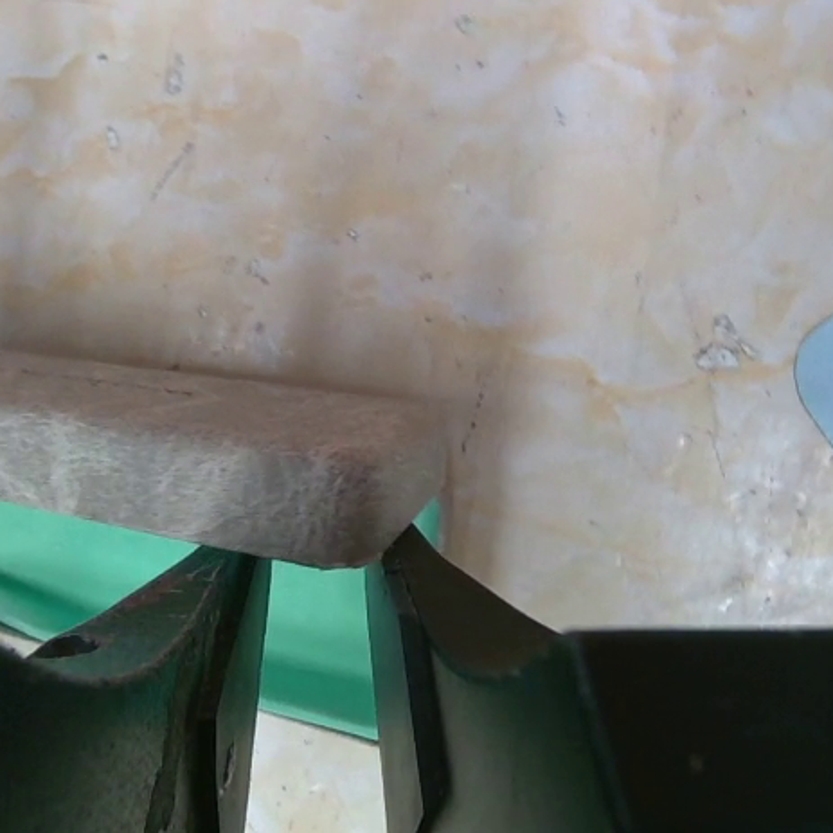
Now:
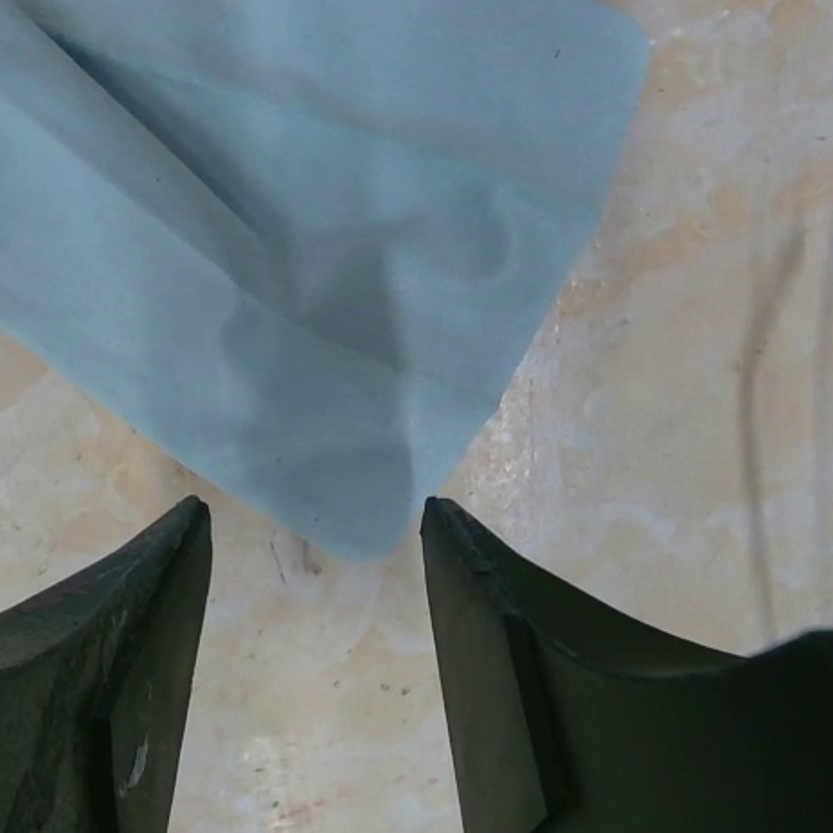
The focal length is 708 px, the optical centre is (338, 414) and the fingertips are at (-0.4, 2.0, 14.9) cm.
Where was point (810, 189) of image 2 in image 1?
out of view
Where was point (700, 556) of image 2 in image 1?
out of view
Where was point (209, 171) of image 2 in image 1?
out of view
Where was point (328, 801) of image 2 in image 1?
out of view
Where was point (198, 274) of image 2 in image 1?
out of view
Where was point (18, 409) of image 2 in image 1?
[829, 562]
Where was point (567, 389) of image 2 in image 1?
out of view
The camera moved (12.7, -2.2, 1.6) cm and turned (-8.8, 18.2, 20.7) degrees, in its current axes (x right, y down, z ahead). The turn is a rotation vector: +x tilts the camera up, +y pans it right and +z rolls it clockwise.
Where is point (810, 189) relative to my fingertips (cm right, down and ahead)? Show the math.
In image 1: out of view, so can't triangulate
Depth by eye ≈ 15.3 cm
Right of the camera ≈ 10.4 cm
Down from the camera ≈ -4.9 cm
From the fingertips = (right, down, depth) − fingertips = (10.4, -4.9, 15.3) − (-0.4, 2.0, 14.9) = (10.8, -6.9, 0.4) cm
Would the fingertips close on that exact spot? no
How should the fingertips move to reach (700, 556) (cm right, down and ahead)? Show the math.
In image 1: out of view, so can't triangulate
Depth by eye ≈ 17.8 cm
Right of the camera = (x − centre x) × depth ÷ focal length = (700 − 338) × 17.8 ÷ 708 = 9.1 cm
Down from the camera = (y − centre y) × depth ÷ focal length = (556 − 414) × 17.8 ÷ 708 = 3.6 cm
From the fingertips = (right, down, depth) − fingertips = (9.1, 3.6, 17.8) − (-0.4, 2.0, 14.9) = (9.5, 1.6, 2.9) cm
Would the fingertips close on that exact spot? no
